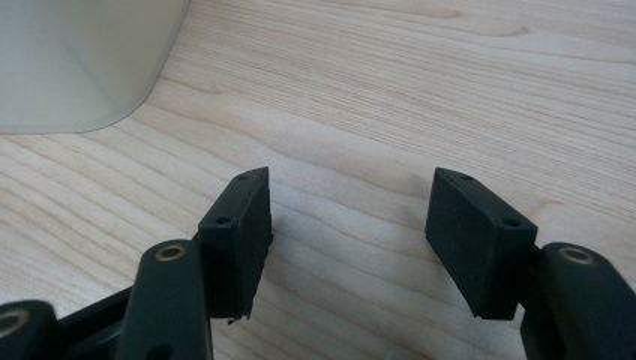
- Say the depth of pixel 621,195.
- The camera is 11.6 centimeters from pixel 621,195.
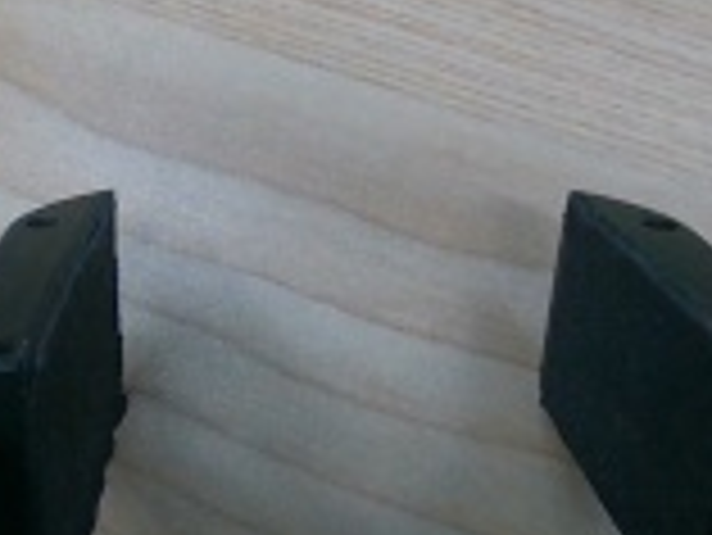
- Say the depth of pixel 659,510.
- The camera is 8.0 centimeters from pixel 659,510.
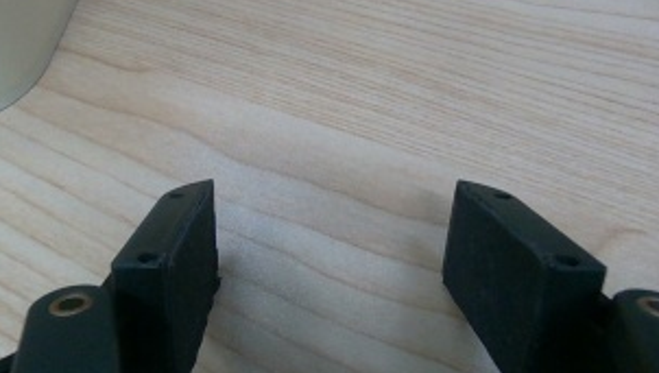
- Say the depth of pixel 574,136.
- The camera is 13.6 centimeters from pixel 574,136.
